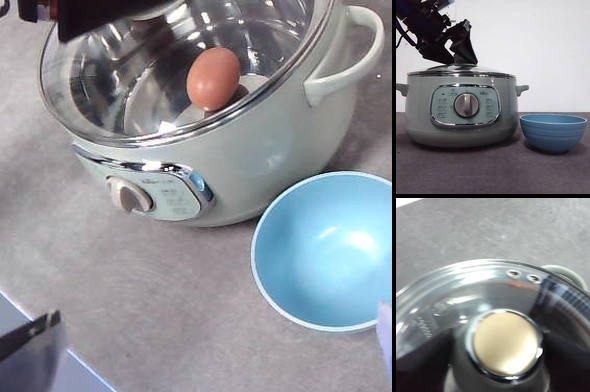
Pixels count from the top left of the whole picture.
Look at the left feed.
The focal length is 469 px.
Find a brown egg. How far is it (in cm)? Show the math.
Pixel: (214, 77)
Edge pixels: (186, 79), (239, 79)
Size in pixels = 239 - 186 = 53 px
Real size ≈ 4.5 cm
Distance from the camera = focal length · real size / size in pixels = 469 · 4.5 / 53 = 39.8 cm
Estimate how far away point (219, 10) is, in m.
0.434
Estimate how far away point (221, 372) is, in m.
0.364
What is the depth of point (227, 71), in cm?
39.6
